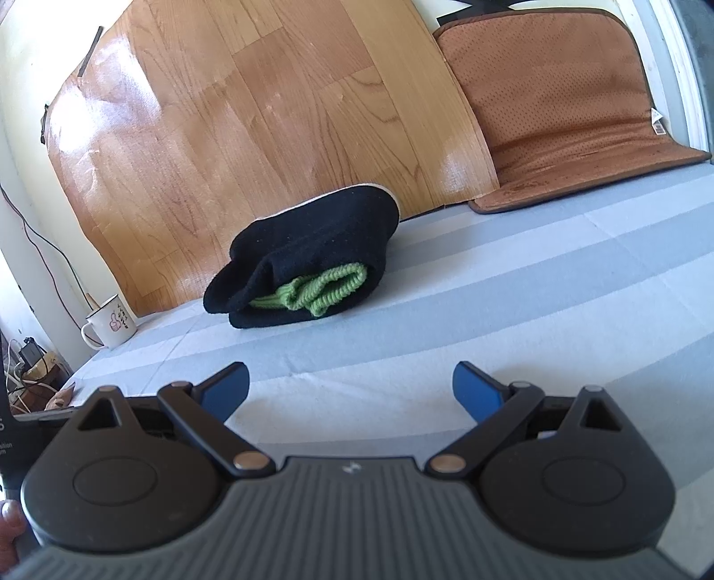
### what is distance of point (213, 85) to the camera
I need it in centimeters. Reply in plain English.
Seen from the camera, point (213, 85) lies at a depth of 36.3 centimeters.

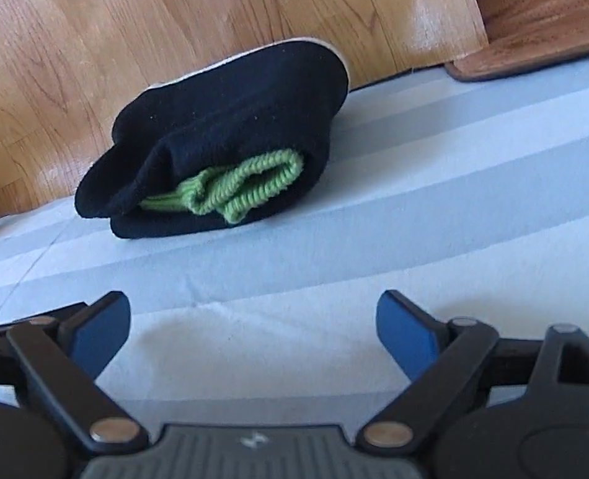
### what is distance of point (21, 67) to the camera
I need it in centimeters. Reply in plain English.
Seen from the camera, point (21, 67) lies at a depth of 44.1 centimeters.

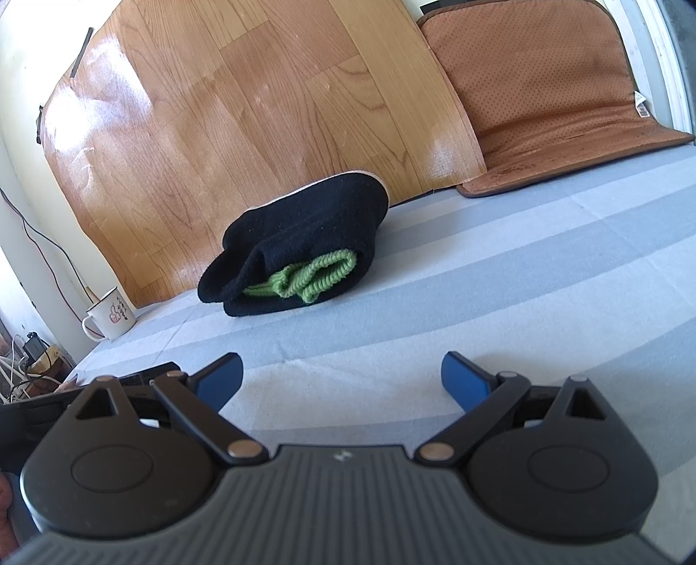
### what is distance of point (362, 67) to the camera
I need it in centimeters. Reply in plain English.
Seen from the camera, point (362, 67) lies at a depth of 32.8 centimeters.

